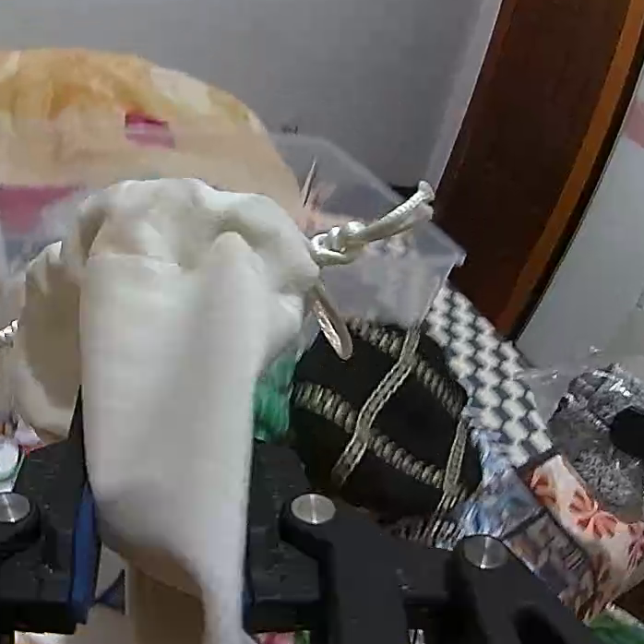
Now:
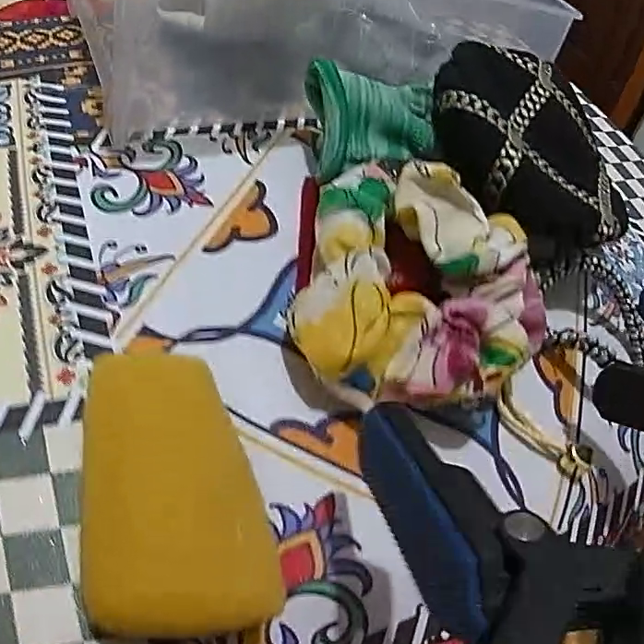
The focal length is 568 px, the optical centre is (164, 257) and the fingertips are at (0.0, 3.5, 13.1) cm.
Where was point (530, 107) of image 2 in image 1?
[384, 393]
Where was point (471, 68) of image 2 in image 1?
[330, 359]
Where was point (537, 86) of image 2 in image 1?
[396, 368]
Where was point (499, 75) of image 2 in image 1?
[358, 363]
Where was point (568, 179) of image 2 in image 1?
[416, 456]
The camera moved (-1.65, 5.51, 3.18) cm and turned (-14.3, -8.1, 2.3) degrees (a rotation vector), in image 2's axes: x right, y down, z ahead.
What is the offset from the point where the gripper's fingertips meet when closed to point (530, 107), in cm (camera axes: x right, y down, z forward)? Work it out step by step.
Match in image 1: (384, 393)
Lens distortion: too large to triangulate
Depth ≈ 18.3 cm
Right of the camera ≈ 14.3 cm
Down from the camera ≈ -5.9 cm
Offset = (right, down, depth) − fingertips = (14.3, -5.9, 18.3) − (0.0, 3.5, 13.1) = (14.3, -9.4, 5.2) cm
Would the fingertips close on that exact spot? no
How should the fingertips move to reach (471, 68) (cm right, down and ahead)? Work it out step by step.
Match in image 1: (330, 359)
Lens distortion: too large to triangulate
Depth ≈ 18.6 cm
Right of the camera ≈ 11.8 cm
Down from the camera ≈ -7.2 cm
Offset = (right, down, depth) − fingertips = (11.8, -7.2, 18.6) − (0.0, 3.5, 13.1) = (11.8, -10.7, 5.5) cm
Would the fingertips close on that exact spot? no
